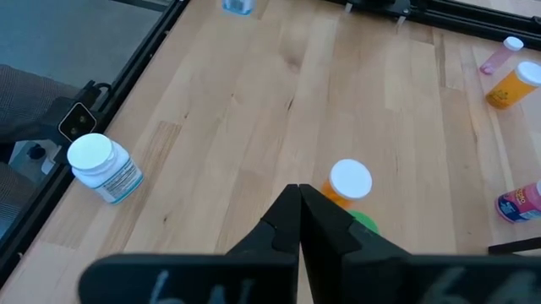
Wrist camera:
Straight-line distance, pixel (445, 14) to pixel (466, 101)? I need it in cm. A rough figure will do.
Just about 22 cm.
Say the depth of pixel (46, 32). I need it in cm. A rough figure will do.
Somewhere near 143 cm.
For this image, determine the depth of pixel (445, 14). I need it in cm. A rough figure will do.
Its depth is about 55 cm.
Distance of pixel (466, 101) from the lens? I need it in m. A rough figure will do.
0.45 m, roughly.
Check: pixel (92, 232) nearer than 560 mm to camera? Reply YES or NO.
YES
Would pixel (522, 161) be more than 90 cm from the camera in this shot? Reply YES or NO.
NO
